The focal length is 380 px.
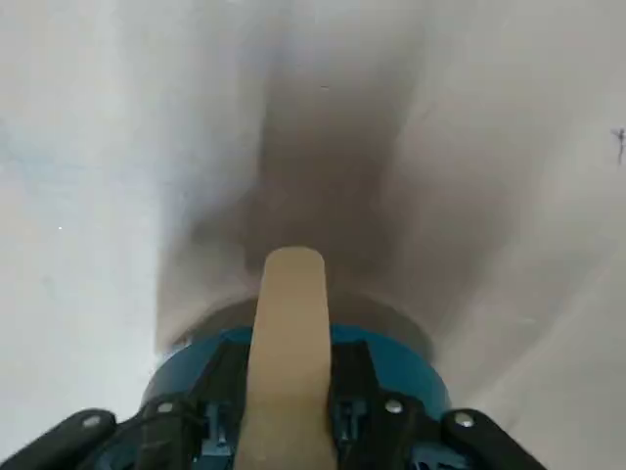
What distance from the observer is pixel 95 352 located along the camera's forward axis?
263 millimetres

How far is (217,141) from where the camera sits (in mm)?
185

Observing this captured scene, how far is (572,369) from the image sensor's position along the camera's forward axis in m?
0.325

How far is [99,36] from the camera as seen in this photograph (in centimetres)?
15.5

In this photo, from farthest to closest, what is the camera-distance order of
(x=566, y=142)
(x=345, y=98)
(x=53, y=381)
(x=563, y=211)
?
(x=53, y=381) → (x=563, y=211) → (x=566, y=142) → (x=345, y=98)

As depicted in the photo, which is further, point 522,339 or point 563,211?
point 522,339

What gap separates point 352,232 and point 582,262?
6.39 inches

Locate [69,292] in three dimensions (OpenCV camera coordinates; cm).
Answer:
(-15.1, 3.3, 23.1)

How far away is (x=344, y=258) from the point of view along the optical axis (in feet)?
0.767

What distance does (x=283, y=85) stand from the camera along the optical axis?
17.2 centimetres

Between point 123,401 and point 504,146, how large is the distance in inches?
12.82

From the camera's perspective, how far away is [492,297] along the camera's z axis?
265 mm

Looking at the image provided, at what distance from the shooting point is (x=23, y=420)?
302mm

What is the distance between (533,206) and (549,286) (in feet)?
0.246

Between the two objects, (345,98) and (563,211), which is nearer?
(345,98)

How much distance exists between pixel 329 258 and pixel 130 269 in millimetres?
119

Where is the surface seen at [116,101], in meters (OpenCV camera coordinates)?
(-0.090, -0.062, 0.170)

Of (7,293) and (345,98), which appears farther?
(7,293)

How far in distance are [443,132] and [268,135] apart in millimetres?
88

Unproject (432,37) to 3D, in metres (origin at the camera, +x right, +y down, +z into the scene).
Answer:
(0.051, -0.089, 0.165)

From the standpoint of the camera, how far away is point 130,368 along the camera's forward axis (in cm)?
27.6

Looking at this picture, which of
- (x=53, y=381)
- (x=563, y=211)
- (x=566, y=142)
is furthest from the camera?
(x=53, y=381)

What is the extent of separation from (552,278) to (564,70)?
14.2cm
